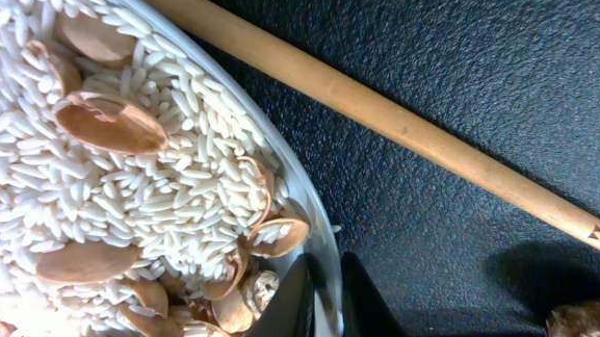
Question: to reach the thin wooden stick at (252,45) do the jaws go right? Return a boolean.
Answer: False

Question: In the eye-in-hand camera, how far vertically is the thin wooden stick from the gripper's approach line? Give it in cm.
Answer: Up: 6.1 centimetres.

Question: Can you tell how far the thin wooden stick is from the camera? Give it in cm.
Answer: Approx. 7.2 centimetres.

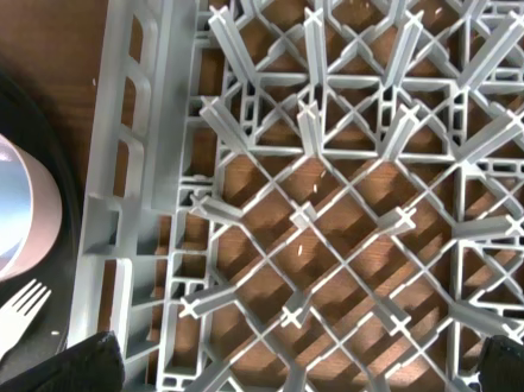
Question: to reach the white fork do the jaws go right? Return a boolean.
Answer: False

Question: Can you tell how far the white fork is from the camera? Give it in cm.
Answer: Approx. 29.9 centimetres.

